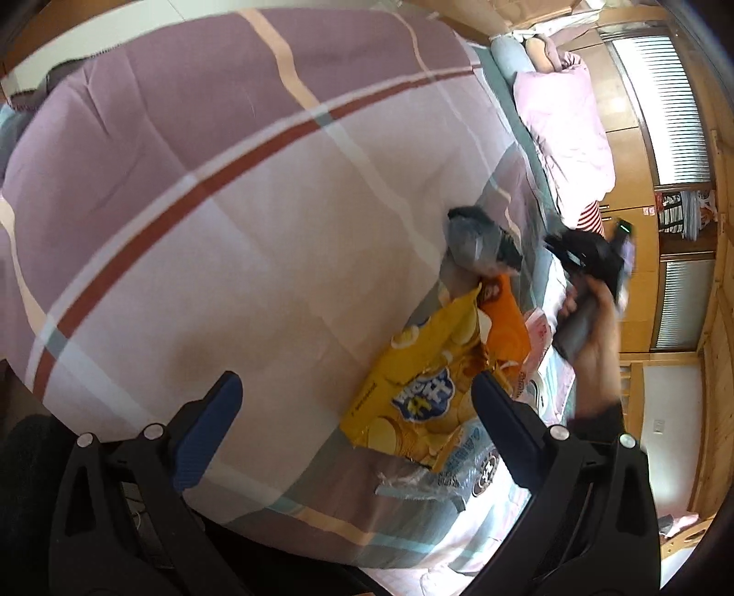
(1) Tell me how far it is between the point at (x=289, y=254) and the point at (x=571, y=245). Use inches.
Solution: 14.1 in
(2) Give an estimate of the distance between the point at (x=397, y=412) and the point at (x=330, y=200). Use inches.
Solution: 5.1 in
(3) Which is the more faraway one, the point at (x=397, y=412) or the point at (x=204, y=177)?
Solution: The point at (x=397, y=412)
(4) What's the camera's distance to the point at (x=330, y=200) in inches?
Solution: 6.5 in
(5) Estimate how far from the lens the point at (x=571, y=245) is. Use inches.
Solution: 11.5 in
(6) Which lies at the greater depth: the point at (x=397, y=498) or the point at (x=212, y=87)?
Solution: The point at (x=397, y=498)
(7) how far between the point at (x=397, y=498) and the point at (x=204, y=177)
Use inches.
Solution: 10.6 in
